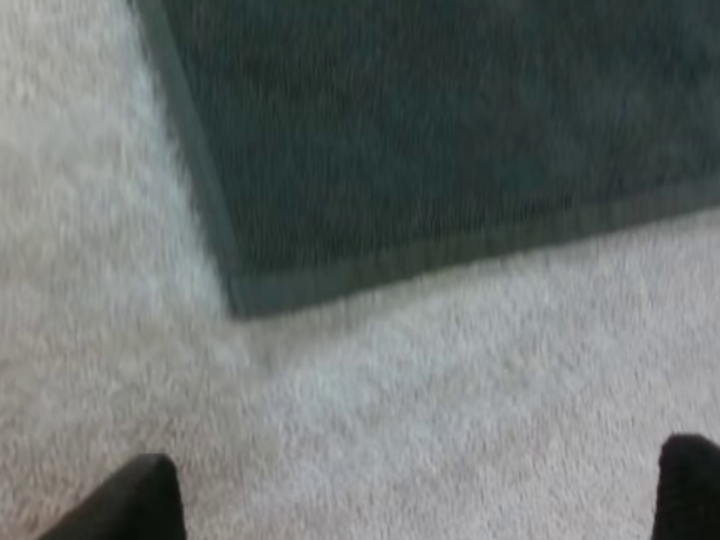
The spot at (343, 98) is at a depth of 28.9 centimeters.
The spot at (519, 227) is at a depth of 30.2 centimeters.
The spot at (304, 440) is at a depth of 27.2 centimeters.
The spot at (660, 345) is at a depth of 31.5 centimeters.
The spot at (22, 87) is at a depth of 26.0 centimeters.
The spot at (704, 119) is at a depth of 33.2 centimeters.
